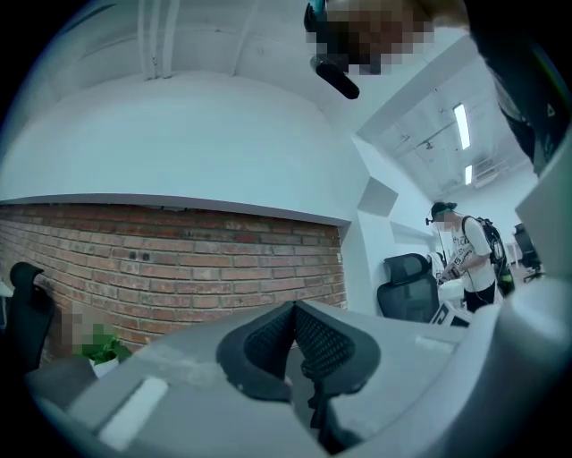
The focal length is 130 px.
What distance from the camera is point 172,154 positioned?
1.460 feet

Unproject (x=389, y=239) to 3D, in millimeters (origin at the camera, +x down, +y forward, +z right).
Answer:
(61, 819, 712)

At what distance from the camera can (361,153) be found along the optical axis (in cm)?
72.7

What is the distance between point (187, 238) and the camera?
0.508 metres

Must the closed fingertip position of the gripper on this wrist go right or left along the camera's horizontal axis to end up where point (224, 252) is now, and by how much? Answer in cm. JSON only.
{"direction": "left", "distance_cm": 28.9}

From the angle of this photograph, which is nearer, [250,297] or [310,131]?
[250,297]

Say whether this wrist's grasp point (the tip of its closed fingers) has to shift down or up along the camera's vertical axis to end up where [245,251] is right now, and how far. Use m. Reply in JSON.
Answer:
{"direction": "down", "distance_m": 0.044}

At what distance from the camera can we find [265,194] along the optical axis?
0.586 metres

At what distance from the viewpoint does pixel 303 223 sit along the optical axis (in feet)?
2.578

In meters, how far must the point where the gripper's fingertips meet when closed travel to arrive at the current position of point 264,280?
0.530

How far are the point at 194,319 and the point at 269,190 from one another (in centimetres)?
64.3

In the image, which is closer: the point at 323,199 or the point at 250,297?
the point at 250,297

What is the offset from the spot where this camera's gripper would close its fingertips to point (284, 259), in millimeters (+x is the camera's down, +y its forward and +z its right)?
(94, 558, -26)

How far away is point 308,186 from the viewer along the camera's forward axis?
719mm

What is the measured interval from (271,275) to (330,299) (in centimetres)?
37.6

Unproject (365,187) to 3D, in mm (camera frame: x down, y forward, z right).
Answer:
(-249, 692, 447)

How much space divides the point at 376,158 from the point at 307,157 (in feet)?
1.792

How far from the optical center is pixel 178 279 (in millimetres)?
443

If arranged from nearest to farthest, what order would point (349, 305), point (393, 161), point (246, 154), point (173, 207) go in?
point (173, 207)
point (246, 154)
point (349, 305)
point (393, 161)

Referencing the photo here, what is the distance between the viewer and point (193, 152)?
49.3 centimetres

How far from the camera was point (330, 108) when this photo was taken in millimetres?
1104

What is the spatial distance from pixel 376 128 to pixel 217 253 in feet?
4.598

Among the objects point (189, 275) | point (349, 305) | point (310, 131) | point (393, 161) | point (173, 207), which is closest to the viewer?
point (189, 275)

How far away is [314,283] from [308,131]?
1118mm

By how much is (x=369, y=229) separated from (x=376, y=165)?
1.524 feet

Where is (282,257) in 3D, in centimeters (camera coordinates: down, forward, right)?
(13.4, 66.9, -2.7)

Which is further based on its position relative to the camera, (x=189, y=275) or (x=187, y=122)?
(x=187, y=122)
